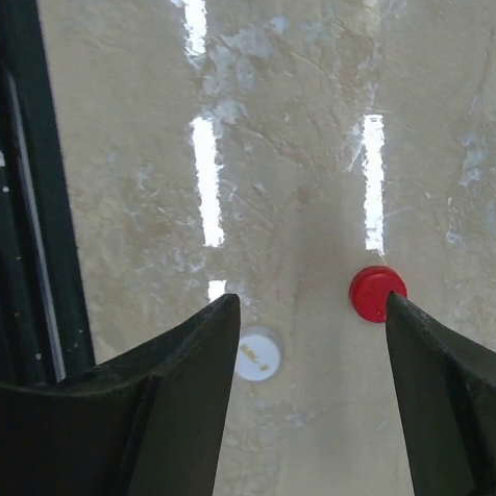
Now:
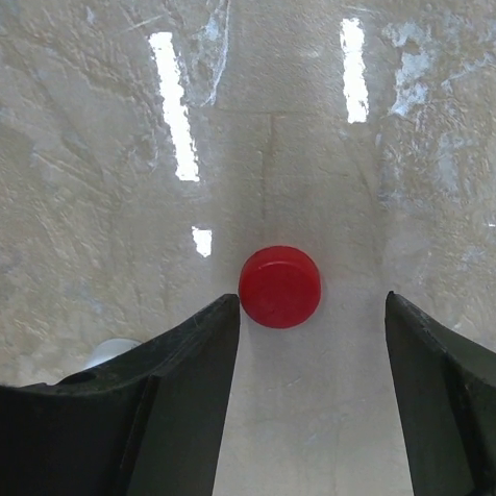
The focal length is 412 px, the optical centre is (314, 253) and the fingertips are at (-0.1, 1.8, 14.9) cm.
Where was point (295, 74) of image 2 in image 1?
[401, 157]
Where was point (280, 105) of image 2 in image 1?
[391, 175]
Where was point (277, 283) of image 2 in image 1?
[378, 289]
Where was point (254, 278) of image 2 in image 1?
[364, 285]
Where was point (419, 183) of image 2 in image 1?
[474, 230]
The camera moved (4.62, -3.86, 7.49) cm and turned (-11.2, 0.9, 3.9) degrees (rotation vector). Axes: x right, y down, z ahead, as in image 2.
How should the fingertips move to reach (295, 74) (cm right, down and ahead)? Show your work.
In image 1: (401, 157)
Lens distortion: small
Corrected for the turn = (401, 157) rotated by (11.2, -0.9, -3.9) degrees = (390, 61)
Shift in x = 390 - 295 = 95 px
Pixels from centre = 390 - 314 = 76 px
Depth = (focal length * move right - pixels from centre * move ahead) / shift = (412 * 4.62 - 76 * 7.49) / 95 = (1903.44 - 569.24) / 95 = 1334.2 / 95 = 14.0 cm
Right of the camera = (x - centre x) * depth / focal length = (295 - 314) * 14.0 / 412 = -0.6 cm
Down from the camera = (y - centre y) * depth / focal length = (74 - 253) * 14.0 / 412 = -6.1 cm
Offset = (right, down, depth) - fingertips = (-0.6, -6.1, 14.0) - (-0.1, 1.8, 14.9) = (-0.5, -7.9, -0.9) cm
Between the fingers? no
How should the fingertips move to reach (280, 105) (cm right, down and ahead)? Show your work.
In image 1: (391, 175)
Lens distortion: small
Corrected for the turn = (391, 175) rotated by (11.2, -0.9, -3.9) degrees = (380, 82)
Shift in x = 380 - 280 = 100 px
Pixels from centre = 380 - 314 = 66 px
Depth = (focal length * move right - pixels from centre * move ahead) / shift = (412 * 4.62 - 66 * 7.49) / 100 = (1903.44 - 494.34) / 100 = 1409.1 / 100 = 14.1 cm
Right of the camera = (x - centre x) * depth / focal length = (280 - 314) * 14.1 / 412 = -1.2 cm
Down from the camera = (y - centre y) * depth / focal length = (105 - 253) * 14.1 / 412 = -5.1 cm
Offset = (right, down, depth) - fingertips = (-1.2, -5.1, 14.1) - (-0.1, 1.8, 14.9) = (-1.1, -6.9, -0.8) cm
Between the fingers? no
